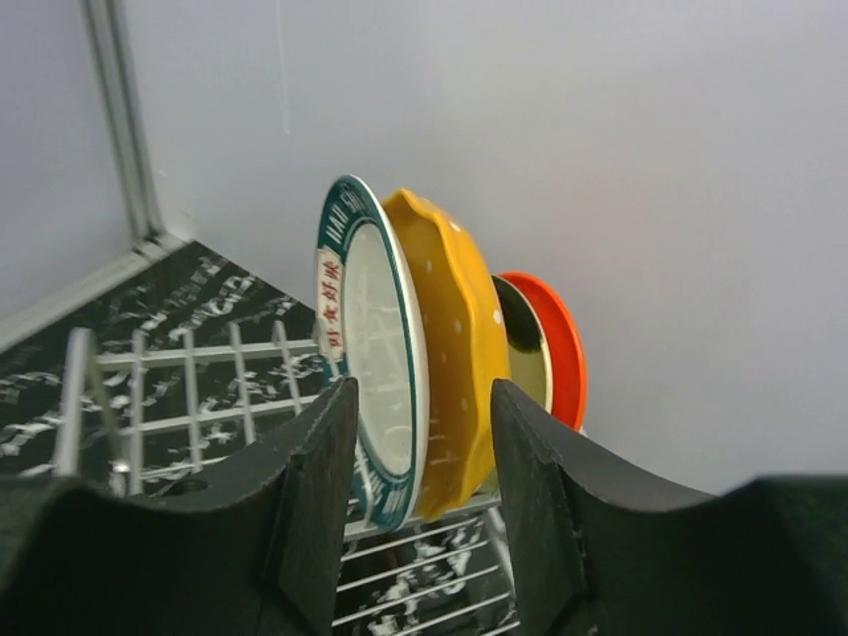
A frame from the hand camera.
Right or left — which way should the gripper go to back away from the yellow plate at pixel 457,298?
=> Left.
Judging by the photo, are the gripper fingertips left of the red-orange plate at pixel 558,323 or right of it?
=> Left.
